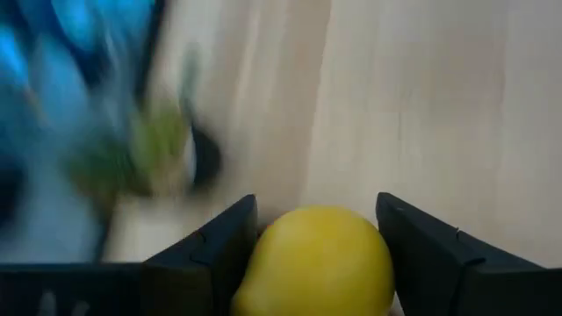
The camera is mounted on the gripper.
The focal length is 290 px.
1. Distance of the yellow lemon seen at 320,262 from the gripper fingertips?
[A] 137 mm
[B] 20 mm
[C] 72 mm
[D] 37 mm
[D]
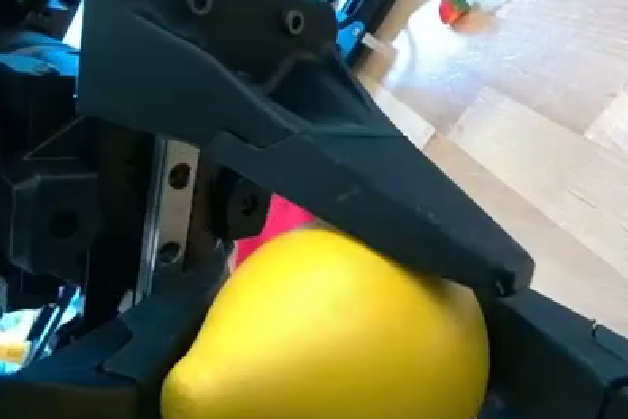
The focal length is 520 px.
2. Distance of the lemon from the gripper fingertips?
[A] 42 mm
[B] 24 mm
[A]
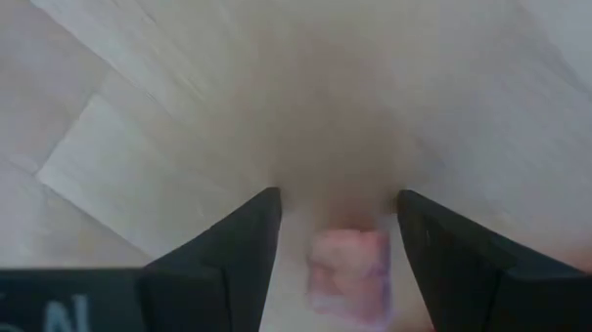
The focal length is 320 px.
3. Distance of the pink berry from the gripper fingertips (millimeters)?
20 mm
